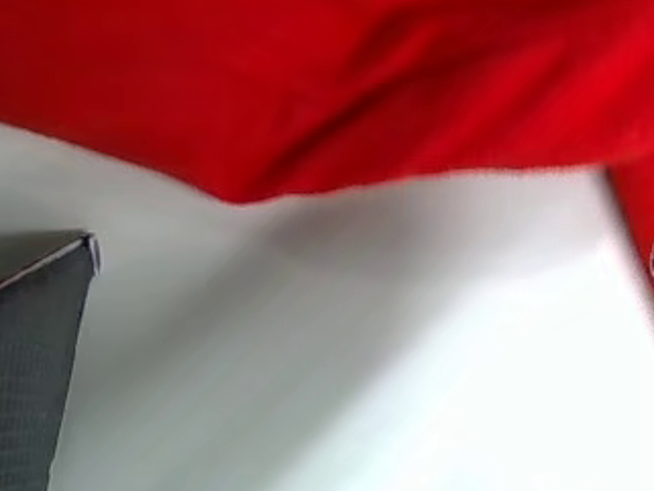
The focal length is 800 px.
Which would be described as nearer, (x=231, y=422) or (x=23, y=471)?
(x=23, y=471)

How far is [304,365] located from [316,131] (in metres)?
0.03

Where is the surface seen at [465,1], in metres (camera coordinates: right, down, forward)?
(0.022, -0.038, 0.122)

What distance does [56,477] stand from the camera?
9.6 cm

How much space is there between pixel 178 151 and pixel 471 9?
0.05 metres

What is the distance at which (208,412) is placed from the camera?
10.7 centimetres

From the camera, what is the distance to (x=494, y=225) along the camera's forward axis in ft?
0.44

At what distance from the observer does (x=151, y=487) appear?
0.10 meters

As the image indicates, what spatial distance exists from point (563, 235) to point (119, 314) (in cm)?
8.2

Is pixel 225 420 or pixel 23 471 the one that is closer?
pixel 23 471

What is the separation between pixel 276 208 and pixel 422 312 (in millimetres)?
31

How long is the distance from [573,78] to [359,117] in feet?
0.11

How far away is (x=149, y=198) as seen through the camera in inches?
4.01

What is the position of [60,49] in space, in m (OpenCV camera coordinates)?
(-0.031, -0.023, 0.091)

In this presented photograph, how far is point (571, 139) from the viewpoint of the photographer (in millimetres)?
119

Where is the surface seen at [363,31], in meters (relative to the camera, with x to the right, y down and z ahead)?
(0.005, -0.031, 0.115)

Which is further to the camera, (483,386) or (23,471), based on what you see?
(483,386)

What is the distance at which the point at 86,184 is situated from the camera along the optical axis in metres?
0.10

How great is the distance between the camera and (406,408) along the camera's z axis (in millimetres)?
125

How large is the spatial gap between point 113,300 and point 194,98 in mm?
27

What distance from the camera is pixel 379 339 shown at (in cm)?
12.2
